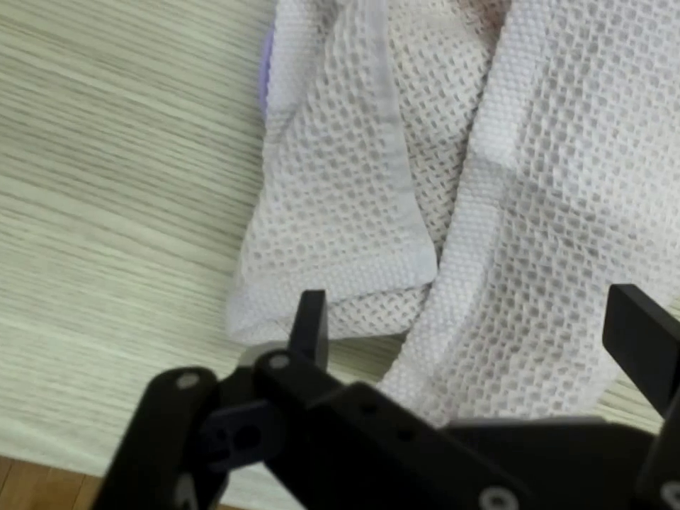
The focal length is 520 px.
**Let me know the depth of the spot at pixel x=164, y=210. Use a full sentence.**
From where the picture was taken, the spot at pixel x=164, y=210 is about 8.9 inches away.

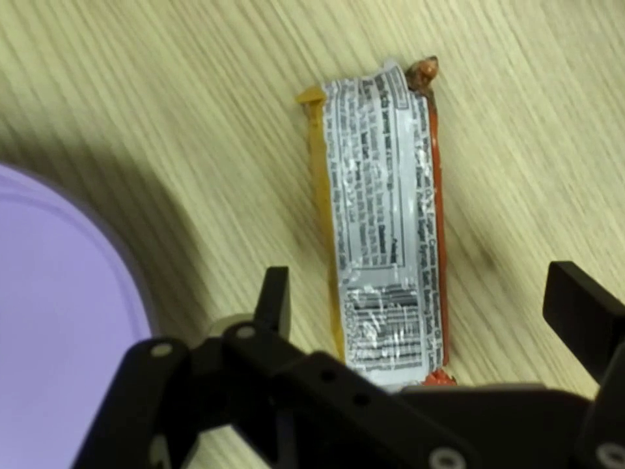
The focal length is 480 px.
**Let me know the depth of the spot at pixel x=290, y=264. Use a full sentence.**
From where the picture was taken, the spot at pixel x=290, y=264 is about 7.3 inches away.

